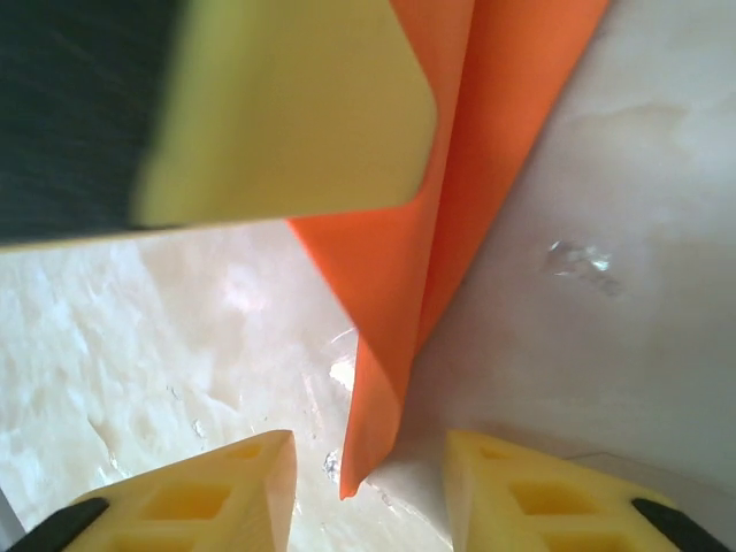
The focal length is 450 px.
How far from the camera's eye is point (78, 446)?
19.0cm

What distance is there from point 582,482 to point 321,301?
2.88 inches

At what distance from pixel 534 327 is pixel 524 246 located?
16 mm

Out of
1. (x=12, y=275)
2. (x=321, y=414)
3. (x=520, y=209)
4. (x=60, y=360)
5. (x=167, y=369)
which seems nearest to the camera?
(x=520, y=209)

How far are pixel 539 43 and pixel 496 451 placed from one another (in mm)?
75

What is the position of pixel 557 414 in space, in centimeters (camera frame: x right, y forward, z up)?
(3.7, 8.8, -2.6)

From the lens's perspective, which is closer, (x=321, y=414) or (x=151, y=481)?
(x=151, y=481)

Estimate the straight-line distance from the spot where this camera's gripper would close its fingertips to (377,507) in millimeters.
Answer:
26

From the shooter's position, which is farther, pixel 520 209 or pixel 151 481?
pixel 520 209

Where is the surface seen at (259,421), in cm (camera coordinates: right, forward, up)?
(-3.2, 13.3, -4.1)

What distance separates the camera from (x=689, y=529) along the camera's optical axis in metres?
0.056

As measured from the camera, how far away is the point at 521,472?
0.233ft

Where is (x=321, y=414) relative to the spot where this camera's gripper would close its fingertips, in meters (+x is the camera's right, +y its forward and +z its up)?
(-0.013, 0.026, 0.000)

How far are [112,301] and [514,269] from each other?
0.509 ft

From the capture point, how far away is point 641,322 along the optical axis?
8.0cm

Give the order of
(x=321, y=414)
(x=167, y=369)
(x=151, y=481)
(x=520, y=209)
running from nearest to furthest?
(x=151, y=481) → (x=520, y=209) → (x=321, y=414) → (x=167, y=369)

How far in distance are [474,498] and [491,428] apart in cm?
2.7

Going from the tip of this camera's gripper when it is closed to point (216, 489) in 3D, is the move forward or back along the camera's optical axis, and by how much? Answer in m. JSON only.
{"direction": "back", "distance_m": 0.023}

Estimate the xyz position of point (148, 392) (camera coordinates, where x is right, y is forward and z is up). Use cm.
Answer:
(-8.0, 16.3, -4.1)

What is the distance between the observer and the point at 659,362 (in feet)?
0.259

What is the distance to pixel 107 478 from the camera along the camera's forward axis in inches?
7.01

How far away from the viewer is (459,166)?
0.092m

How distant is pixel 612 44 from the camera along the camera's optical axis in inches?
3.27

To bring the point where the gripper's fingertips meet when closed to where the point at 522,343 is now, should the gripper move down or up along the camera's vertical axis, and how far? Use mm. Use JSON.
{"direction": "up", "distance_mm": 23}

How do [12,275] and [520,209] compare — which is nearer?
[520,209]

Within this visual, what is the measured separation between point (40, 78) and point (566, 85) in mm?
89

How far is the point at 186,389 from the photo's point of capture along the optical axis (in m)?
0.151
